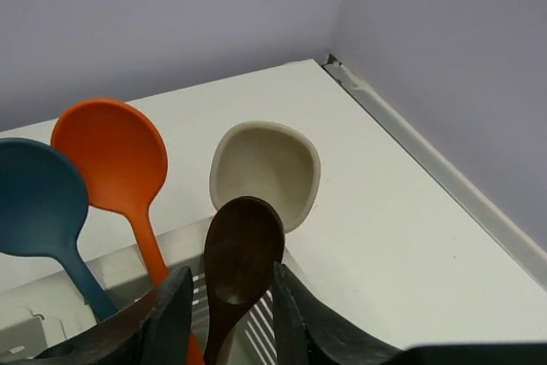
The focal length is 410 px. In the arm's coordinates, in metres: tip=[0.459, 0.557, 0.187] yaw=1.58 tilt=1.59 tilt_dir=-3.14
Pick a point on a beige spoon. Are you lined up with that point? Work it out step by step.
Beige spoon: at (265, 167)
Going straight down, the gripper lands at: (223, 319)
Gap right in the picture ≈ 0.012 m
Gap up in the picture ≈ 0.048 m
Picture right, in the arm's axes = (cos(yaw), sin(yaw)) = (cos(1.58), sin(1.58)) = (-0.009, 1.000)
Picture up, in the arm's axes = (-sin(yaw), cos(yaw)) = (-1.000, -0.009)
Move = gap right × picture right + gap up × picture up = 0.012 × (-0.009, 1.000) + 0.048 × (-1.000, -0.009) = (-0.048, 0.012) m
New position = tip + move = (0.459, 0.557) + (-0.048, 0.012) = (0.411, 0.569) m
Distance to move = √((-0.048)² + 0.012²) = 0.049 m
Lined up (within 0.02 m)? 0.049 ≥ 0.02, so no
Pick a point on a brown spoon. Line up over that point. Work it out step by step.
Brown spoon: at (242, 249)
Going straight down, the gripper lands at: (223, 319)
Gap right in the picture ≈ 0.005 m
Gap up in the picture ≈ 0.021 m
Picture right, in the arm's axes = (cos(yaw), sin(yaw)) = (cos(1.58), sin(1.58)) = (-0.009, 1.000)
Picture up, in the arm's axes = (-sin(yaw), cos(yaw)) = (-1.000, -0.009)
Move = gap right × picture right + gap up × picture up = 0.005 × (-0.009, 1.000) + 0.021 × (-1.000, -0.009) = (-0.021, 0.005) m
New position = tip + move = (0.459, 0.557) + (-0.021, 0.005) = (0.438, 0.562) m
Distance to move = √((-0.021)² + 0.005²) = 0.022 m
Lined up before moving (within 0.02 m)? 0.022 ≥ 0.02, so no
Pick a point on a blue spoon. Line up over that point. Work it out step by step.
Blue spoon: at (19, 197)
Going straight down, the gripper lands at: (223, 319)
Gap right in the picture ≈ -0.078 m
Gap up in the picture ≈ 0.019 m
Picture right, in the arm's axes = (cos(yaw), sin(yaw)) = (cos(1.58), sin(1.58)) = (-0.009, 1.000)
Picture up, in the arm's axes = (-sin(yaw), cos(yaw)) = (-1.000, -0.009)
Move = gap right × picture right + gap up × picture up = -0.078 × (-0.009, 1.000) + 0.019 × (-1.000, -0.009) = (-0.018, -0.078) m
New position = tip + move = (0.459, 0.557) + (-0.018, -0.078) = (0.441, 0.479) m
Distance to move = √((-0.018)² + (-0.078)²) = 0.080 m
Lined up before moving (within 0.02 m)? 0.080 ≥ 0.02, so no
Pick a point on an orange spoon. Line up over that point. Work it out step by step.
Orange spoon: at (111, 158)
Going straight down, the gripper lands at: (223, 319)
Gap right in the picture ≈ -0.049 m
Gap up in the picture ≈ 0.038 m
Picture right, in the arm's axes = (cos(yaw), sin(yaw)) = (cos(1.58), sin(1.58)) = (-0.009, 1.000)
Picture up, in the arm's axes = (-sin(yaw), cos(yaw)) = (-1.000, -0.009)
Move = gap right × picture right + gap up × picture up = -0.049 × (-0.009, 1.000) + 0.038 × (-1.000, -0.009) = (-0.038, -0.049) m
New position = tip + move = (0.459, 0.557) + (-0.038, -0.049) = (0.421, 0.508) m
Distance to move = √((-0.038)² + (-0.049)²) = 0.062 m
Lined up before moving (within 0.02 m)? 0.062 ≥ 0.02, so no
